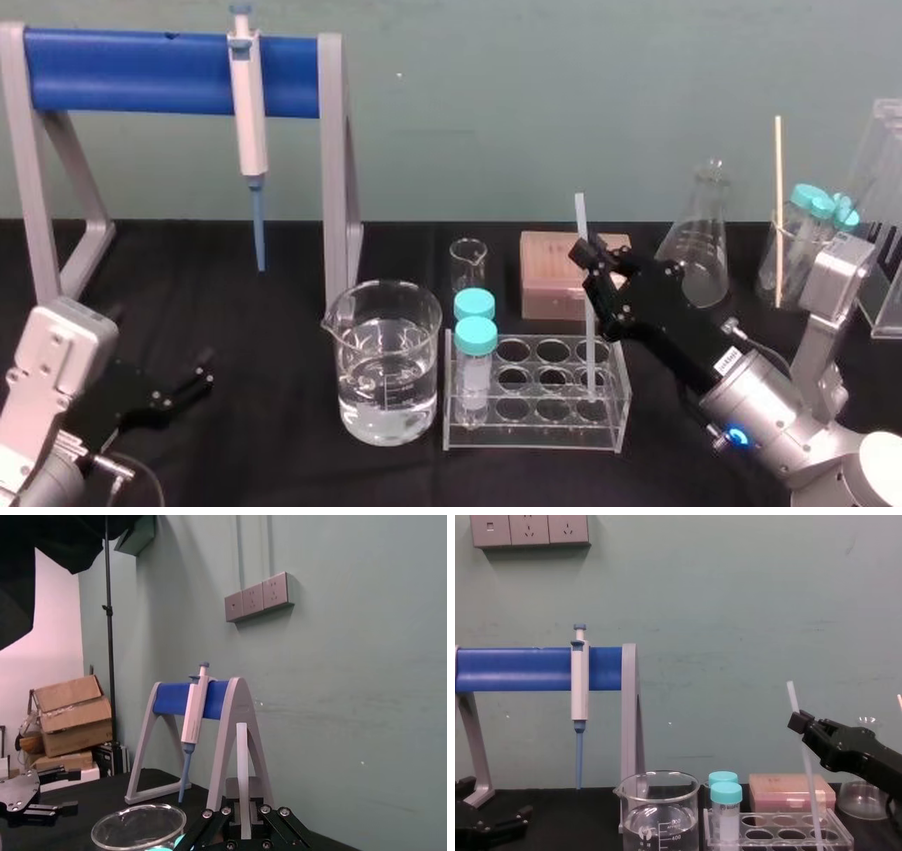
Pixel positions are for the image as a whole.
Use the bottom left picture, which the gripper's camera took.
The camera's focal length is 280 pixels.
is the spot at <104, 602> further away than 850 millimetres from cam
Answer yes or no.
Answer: Yes
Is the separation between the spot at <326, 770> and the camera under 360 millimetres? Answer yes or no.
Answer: No
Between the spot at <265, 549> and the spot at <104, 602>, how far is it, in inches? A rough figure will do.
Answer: 62 inches
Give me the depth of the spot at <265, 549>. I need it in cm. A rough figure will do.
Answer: 87 centimetres
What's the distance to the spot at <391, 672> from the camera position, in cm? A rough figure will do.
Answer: 62 centimetres
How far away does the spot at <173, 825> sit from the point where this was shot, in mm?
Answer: 308 millimetres
